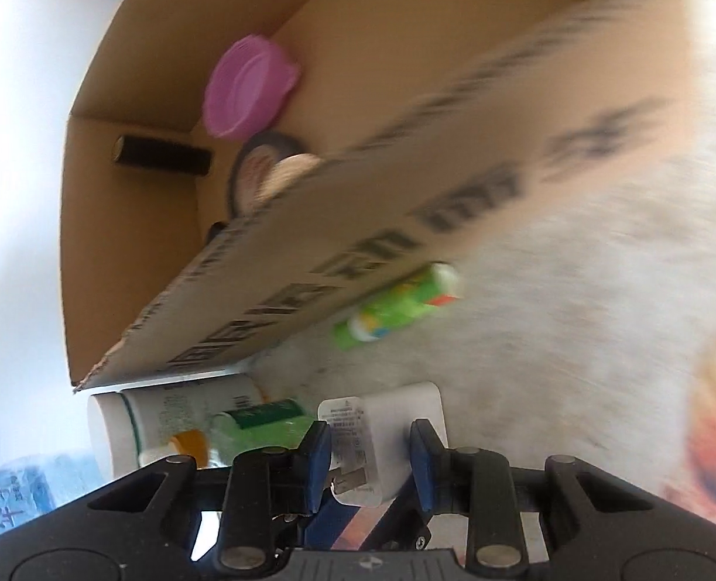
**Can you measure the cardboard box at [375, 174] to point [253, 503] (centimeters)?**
Measured point to point, the cardboard box at [375, 174] and point [253, 503] are 6.5 cm apart.

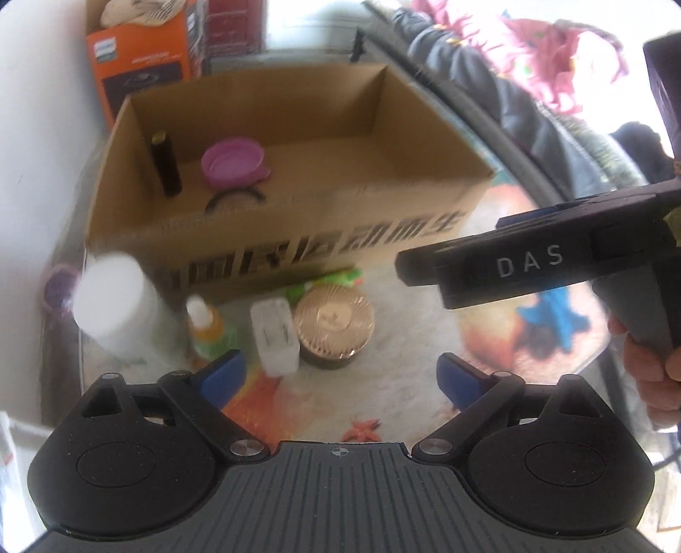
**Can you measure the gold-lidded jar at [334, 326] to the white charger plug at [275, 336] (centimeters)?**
Measured point to point, the gold-lidded jar at [334, 326] and the white charger plug at [275, 336] are 4.1 cm apart.

